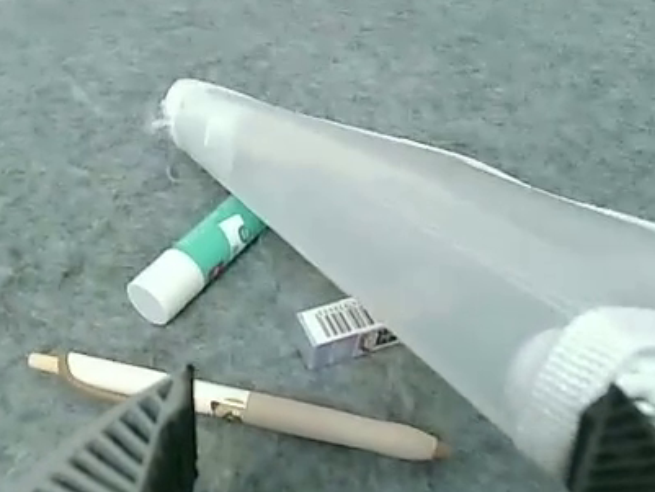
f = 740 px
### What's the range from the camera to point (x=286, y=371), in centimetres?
25.9 centimetres

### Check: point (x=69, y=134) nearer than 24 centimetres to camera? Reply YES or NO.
NO

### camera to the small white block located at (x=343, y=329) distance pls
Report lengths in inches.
10.3 inches

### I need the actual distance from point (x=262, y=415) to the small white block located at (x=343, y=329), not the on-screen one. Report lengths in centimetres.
4.3 centimetres

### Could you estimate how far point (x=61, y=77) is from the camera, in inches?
14.7 inches

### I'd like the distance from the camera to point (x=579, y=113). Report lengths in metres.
0.393 metres

